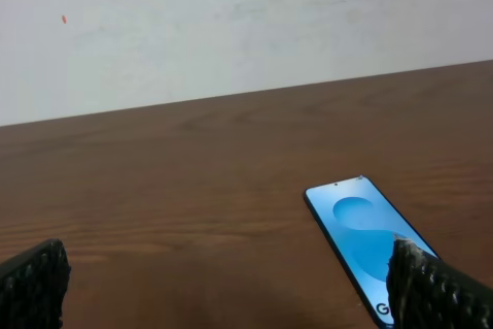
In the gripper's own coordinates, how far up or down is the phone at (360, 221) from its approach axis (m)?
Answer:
Go 0.130 metres down.
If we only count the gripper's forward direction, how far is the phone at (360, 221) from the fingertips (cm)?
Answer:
17.8 centimetres ahead.
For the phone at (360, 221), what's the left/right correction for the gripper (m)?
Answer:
I'd say 0.119 metres to the right.
